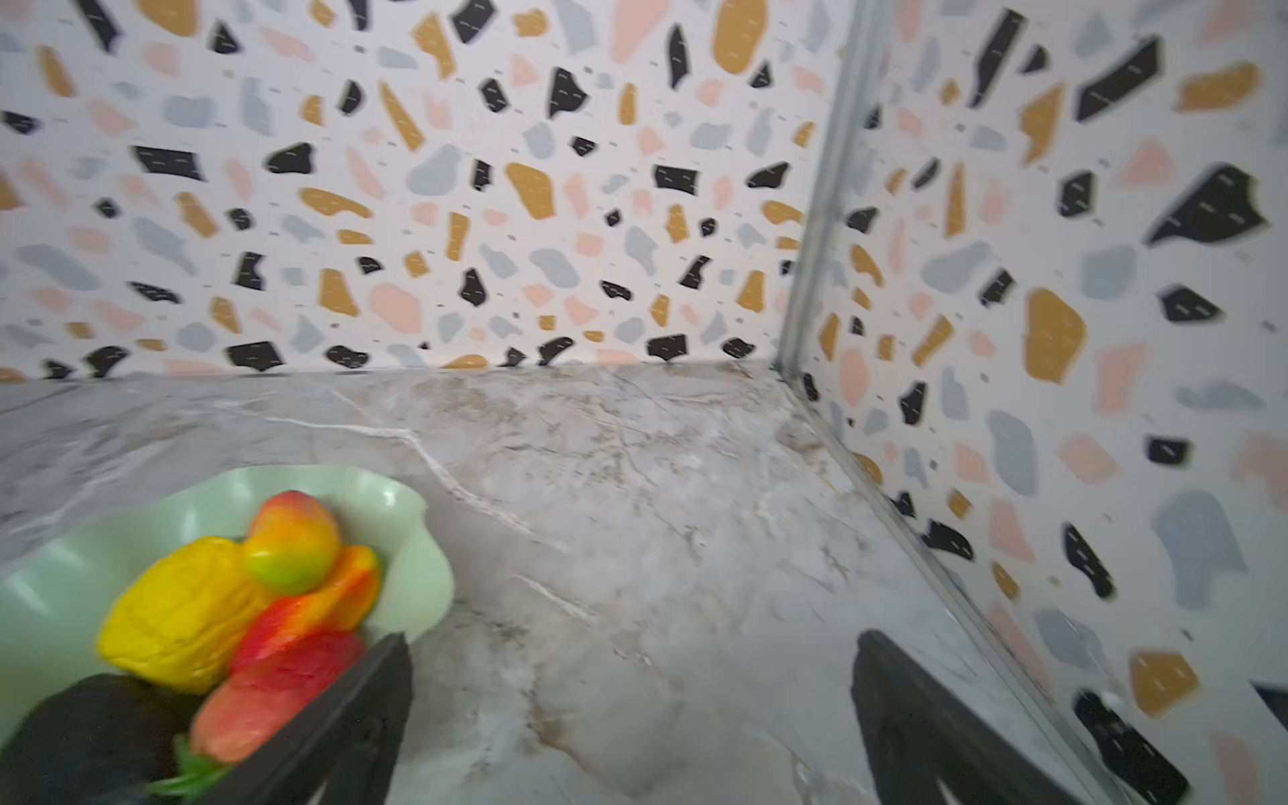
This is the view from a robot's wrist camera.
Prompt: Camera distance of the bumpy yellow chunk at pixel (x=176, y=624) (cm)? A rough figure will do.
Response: It's roughly 22 cm from the lens.

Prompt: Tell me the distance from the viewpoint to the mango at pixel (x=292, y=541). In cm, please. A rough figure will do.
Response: The camera is 24 cm from the mango at pixel (x=292, y=541).

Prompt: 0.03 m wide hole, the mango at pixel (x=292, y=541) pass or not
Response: no

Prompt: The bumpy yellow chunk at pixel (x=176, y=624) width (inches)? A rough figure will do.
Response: About 2 in, judging by the image.

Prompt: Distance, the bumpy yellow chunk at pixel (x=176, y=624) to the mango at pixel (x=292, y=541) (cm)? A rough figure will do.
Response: 6 cm

